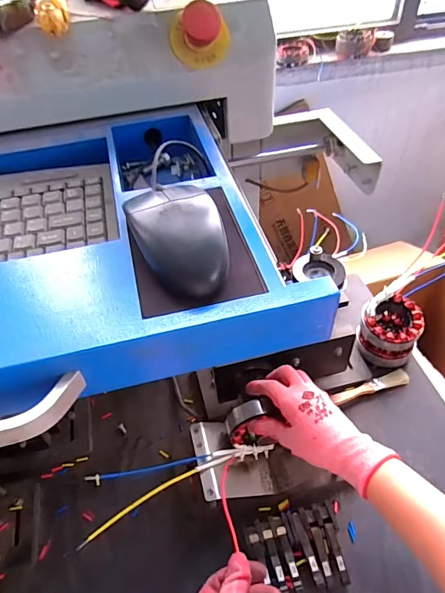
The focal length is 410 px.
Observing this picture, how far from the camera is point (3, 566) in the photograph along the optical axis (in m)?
0.461

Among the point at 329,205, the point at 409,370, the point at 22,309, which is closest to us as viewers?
the point at 22,309

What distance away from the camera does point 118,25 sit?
0.423 metres

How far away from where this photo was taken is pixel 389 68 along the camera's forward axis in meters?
1.191

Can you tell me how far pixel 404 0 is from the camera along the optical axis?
1165 mm

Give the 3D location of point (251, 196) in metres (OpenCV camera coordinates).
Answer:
(0.042, -0.144, 0.610)

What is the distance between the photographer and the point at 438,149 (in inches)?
54.21

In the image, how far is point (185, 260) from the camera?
0.256 m

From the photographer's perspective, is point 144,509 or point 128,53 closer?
point 128,53

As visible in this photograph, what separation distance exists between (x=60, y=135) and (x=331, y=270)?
1.077 feet

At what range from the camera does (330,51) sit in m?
1.168

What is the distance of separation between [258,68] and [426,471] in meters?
0.534

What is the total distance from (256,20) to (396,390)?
1.695ft

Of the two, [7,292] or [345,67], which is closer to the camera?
[7,292]

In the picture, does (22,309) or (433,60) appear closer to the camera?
(22,309)

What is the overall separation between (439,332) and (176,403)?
38.26 inches

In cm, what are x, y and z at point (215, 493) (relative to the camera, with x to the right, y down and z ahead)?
(-0.8, 23.2, 46.4)

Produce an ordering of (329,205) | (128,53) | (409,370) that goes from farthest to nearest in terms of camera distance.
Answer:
(329,205) → (409,370) → (128,53)

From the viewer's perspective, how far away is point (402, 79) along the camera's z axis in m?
1.219

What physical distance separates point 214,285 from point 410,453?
0.442 m

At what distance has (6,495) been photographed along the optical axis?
514 millimetres

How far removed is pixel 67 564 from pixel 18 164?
0.458m

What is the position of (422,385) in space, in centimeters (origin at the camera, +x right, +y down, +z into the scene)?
(30.6, 13.8, 62.1)
